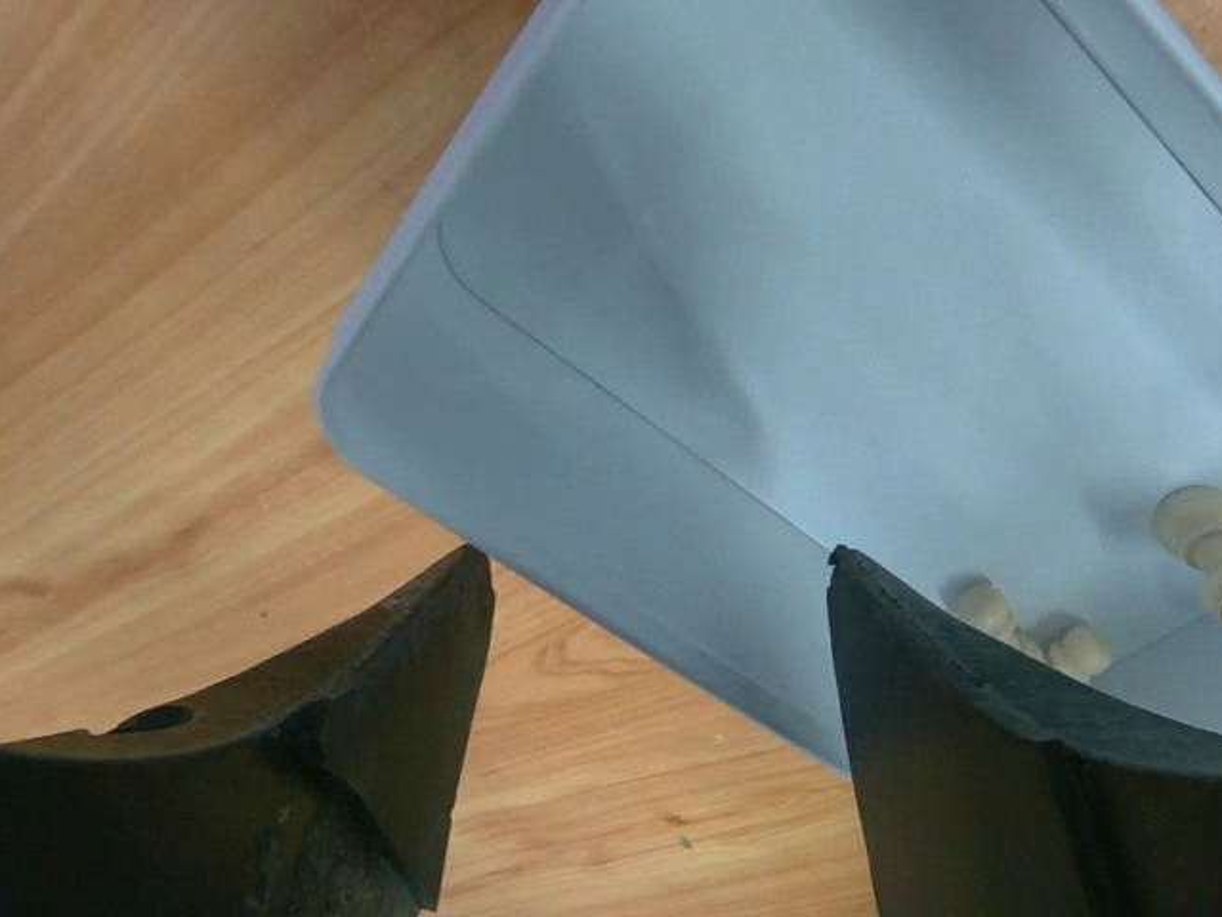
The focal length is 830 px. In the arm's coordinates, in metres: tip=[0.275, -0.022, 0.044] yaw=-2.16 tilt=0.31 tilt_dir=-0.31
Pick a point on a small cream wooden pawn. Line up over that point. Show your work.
Small cream wooden pawn: at (1196, 514)
Spot straight below the gripper: (660, 563)
Offset right in the image ~ 0.107 m
Offset up in the image ~ -0.001 m
Image right, in the arm's axes = (cos(yaw), sin(yaw)) = (cos(-2.16), sin(-2.16)) = (-0.556, -0.831)
Image up, in the arm's axes = (-sin(yaw), cos(yaw)) = (0.831, -0.556)
Move = offset right * image right + offset up * image up = 0.107 * (-0.556, -0.831) + (-0.001) * (0.831, -0.556) = (-0.060, -0.088) m
New position = tip + move = (0.275, -0.022) + (-0.060, -0.088) = (0.215, -0.110) m
Length of the move = sqrt((-0.060)**2 + (-0.088)**2) = 0.107 m
Lined up to begin with (within 0.02 m)? 0.107 >= 0.02, so no
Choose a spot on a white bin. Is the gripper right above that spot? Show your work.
White bin: at (881, 276)
Spot straight below the gripper: (660, 563)
Offset right in the image ~ 0.037 m
Offset up in the image ~ 0.043 m
Image right, in the arm's axes = (cos(yaw), sin(yaw)) = (cos(-2.16), sin(-2.16)) = (-0.556, -0.831)
Image up, in the arm's axes = (-sin(yaw), cos(yaw)) = (0.831, -0.556)
Move = offset right * image right + offset up * image up = 0.037 * (-0.556, -0.831) + 0.043 * (0.831, -0.556) = (0.015, -0.055) m
New position = tip + move = (0.275, -0.022) + (0.015, -0.055) = (0.290, -0.077) m
Length of the move = sqrt(0.015**2 + (-0.055)**2) = 0.057 m
Lined up (within 0.02 m)? 0.057 >= 0.02, so no
